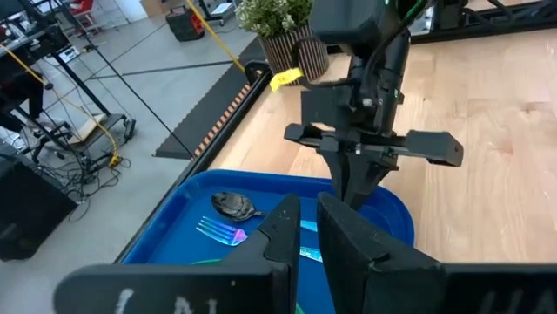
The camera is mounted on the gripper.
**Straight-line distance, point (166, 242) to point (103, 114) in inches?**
A straight line from point (166, 242) to point (103, 114) would be 122.4 inches long.

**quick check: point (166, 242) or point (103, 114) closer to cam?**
Between point (166, 242) and point (103, 114), the lens is nearest to point (166, 242).

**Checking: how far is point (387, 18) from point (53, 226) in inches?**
A straight line from point (387, 18) to point (53, 226) would be 105.1 inches long.

